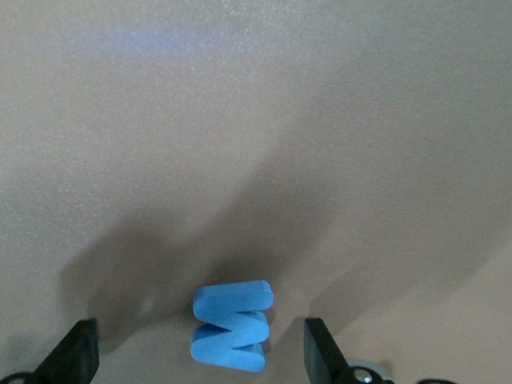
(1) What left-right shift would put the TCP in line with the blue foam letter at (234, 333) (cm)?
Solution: 1.4 centimetres right
